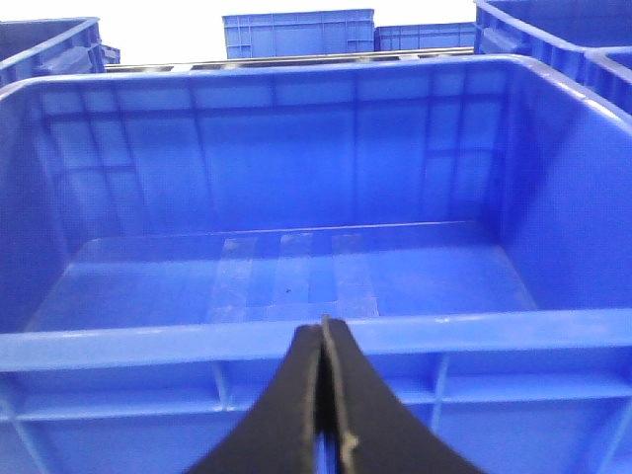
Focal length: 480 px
[request] For this image, determine the depth of the surface at (497, 321).
(A) 28.4 cm
(B) 40.4 cm
(C) 20.0 cm
(D) 14.1 cm
[reply] D
[request] What's the range from the camera to the surface at (241, 269)?
(A) 68.8 cm
(B) 42.3 cm
[reply] B
[request] I'd like the distance from the camera to the surface at (308, 349).
(A) 9.8 cm
(B) 7.0 cm
[reply] A
[request] From the viewpoint of this shot, is the surface at (253, 27) under 270 cm away?
(A) No
(B) Yes
[reply] B
[request] How far is the surface at (220, 136) away from the surface at (241, 269)?
(A) 11.6 cm
(B) 16.3 cm
(C) 22.9 cm
(D) 8.3 cm
[reply] A
